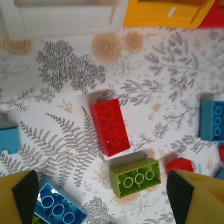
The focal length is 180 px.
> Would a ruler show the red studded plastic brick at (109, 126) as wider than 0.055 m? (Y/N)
N.
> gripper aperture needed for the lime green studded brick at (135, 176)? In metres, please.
Approximately 0.036 m.
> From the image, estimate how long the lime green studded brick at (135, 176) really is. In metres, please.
Approximately 0.066 m.
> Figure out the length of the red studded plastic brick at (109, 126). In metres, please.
Approximately 0.064 m.
